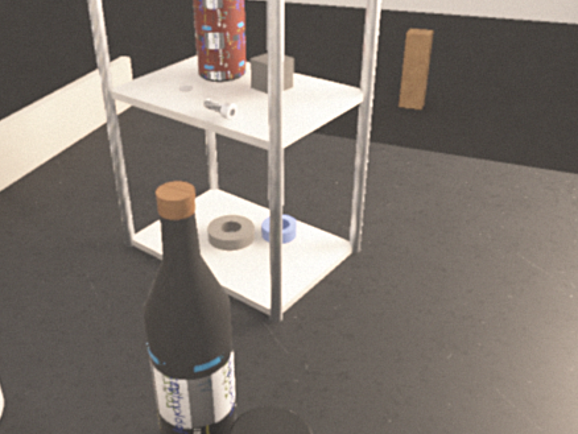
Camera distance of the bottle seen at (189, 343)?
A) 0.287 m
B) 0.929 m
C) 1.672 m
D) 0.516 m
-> D) 0.516 m
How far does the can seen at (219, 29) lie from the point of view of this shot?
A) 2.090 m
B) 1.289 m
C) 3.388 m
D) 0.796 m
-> D) 0.796 m
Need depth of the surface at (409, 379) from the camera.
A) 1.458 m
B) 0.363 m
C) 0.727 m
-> C) 0.727 m
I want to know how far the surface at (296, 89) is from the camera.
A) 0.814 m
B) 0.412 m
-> A) 0.814 m
